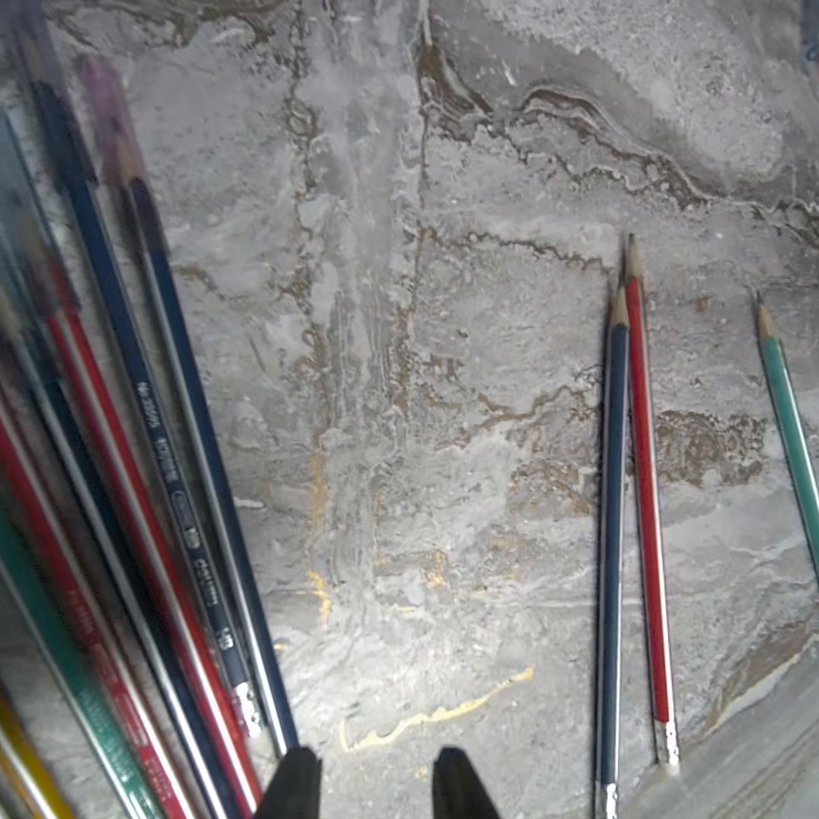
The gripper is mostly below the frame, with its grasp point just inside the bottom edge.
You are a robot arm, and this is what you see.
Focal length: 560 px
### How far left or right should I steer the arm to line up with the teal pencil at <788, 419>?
16.3 centimeters right

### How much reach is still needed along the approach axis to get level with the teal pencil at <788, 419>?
14.5 centimeters

